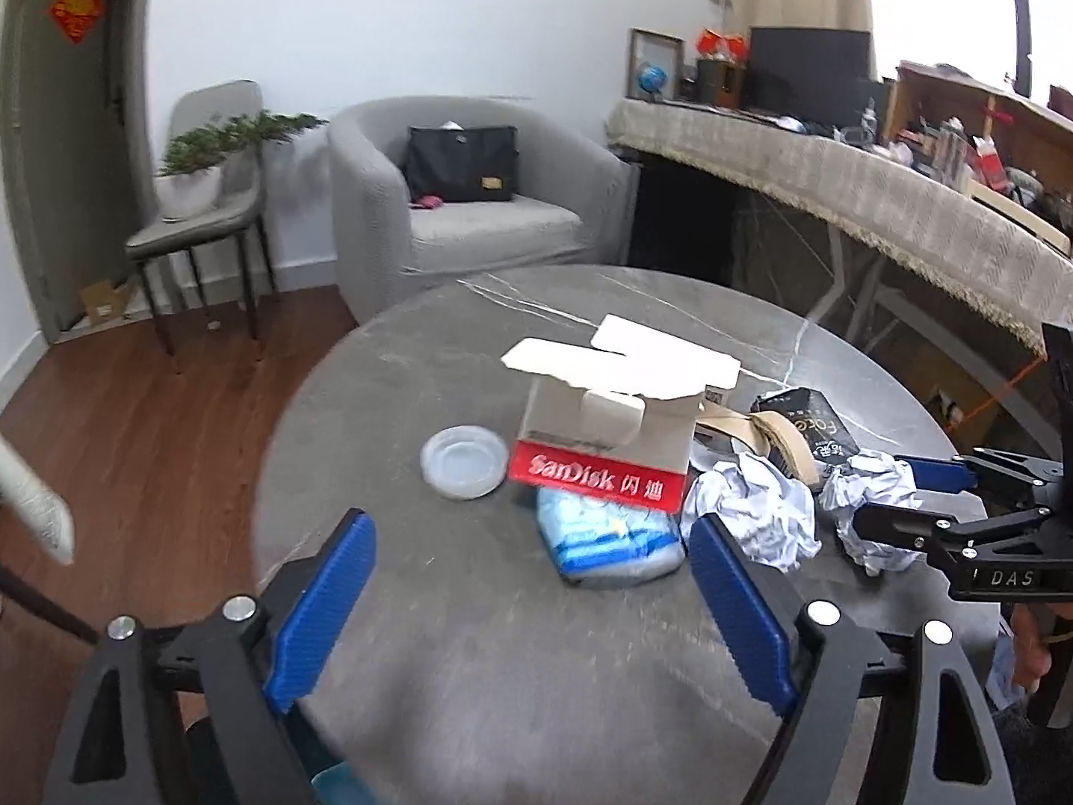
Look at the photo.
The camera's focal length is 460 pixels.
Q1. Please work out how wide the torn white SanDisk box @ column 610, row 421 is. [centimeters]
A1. 7.5 centimeters or so.

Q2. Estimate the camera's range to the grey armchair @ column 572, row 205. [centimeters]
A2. 118.4 centimeters.

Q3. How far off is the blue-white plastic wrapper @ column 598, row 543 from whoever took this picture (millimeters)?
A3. It's 174 millimeters away.

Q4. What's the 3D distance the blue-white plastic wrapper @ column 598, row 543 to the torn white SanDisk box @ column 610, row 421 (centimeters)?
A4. Somewhere around 5.4 centimeters.

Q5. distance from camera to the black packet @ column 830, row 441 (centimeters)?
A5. It's roughly 21.9 centimeters from the lens.

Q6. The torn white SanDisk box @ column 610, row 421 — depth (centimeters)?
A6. 19.8 centimeters from the camera.

